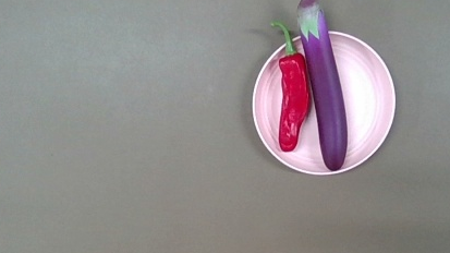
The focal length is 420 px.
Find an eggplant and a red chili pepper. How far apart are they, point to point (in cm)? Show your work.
Eggplant: pixel (326, 86), depth ≈ 56.1 cm
Red chili pepper: pixel (292, 64), depth ≈ 56.9 cm
Difference across the image ≈ 5.4 cm
Depth difference = 56.9 − 56.1 = 0.8 cm
Total distance = √(difference across the image² + depth difference²) = √(5.4² + 0.8²) = 5.5 cm
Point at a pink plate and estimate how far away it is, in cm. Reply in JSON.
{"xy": [365, 75], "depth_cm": 59.7}
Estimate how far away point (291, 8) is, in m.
0.596
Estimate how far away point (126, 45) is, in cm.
61.7
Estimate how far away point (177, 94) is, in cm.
62.6
